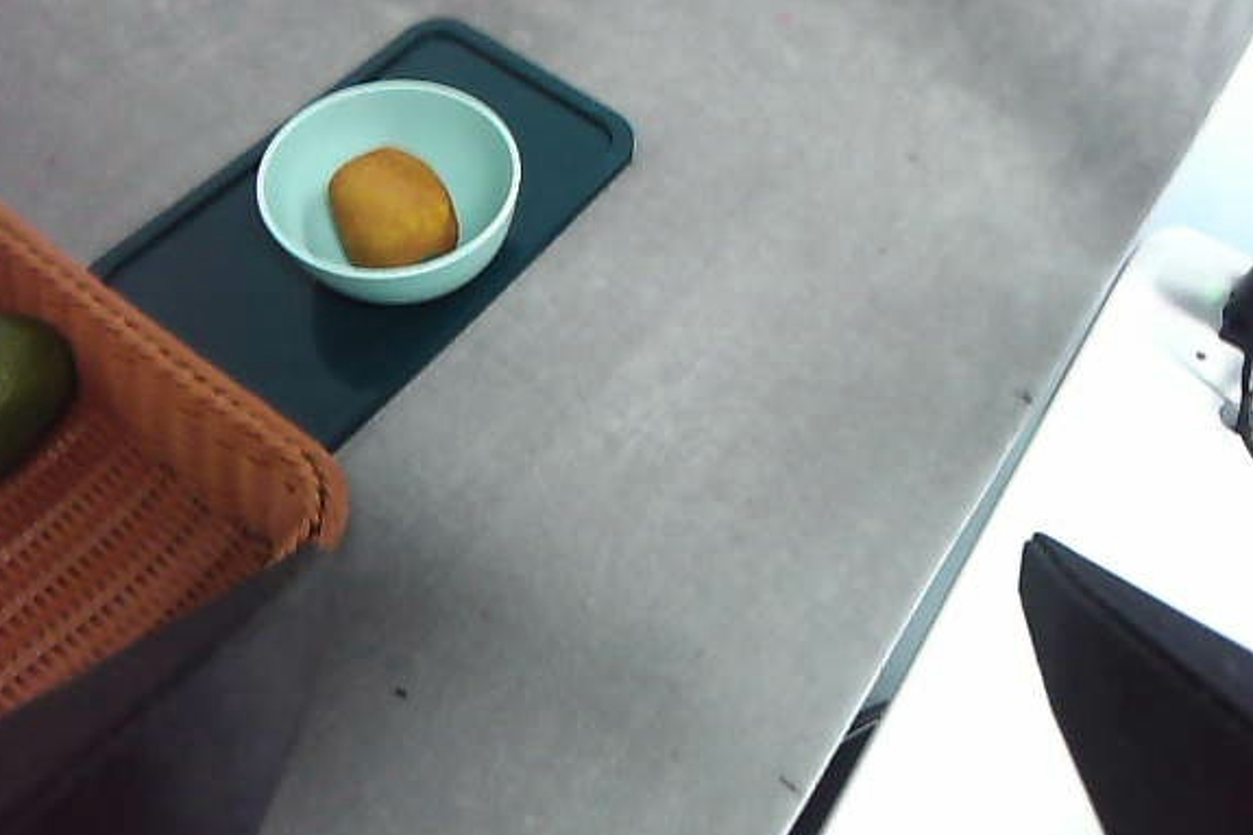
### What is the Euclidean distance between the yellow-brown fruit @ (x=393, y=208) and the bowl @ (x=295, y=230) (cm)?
5.3 centimetres

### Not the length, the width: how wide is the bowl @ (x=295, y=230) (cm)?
12.1 centimetres

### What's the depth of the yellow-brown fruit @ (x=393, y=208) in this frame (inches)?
18.6 inches

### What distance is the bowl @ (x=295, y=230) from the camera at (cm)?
48.4 centimetres

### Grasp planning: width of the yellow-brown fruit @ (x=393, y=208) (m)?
0.055 metres

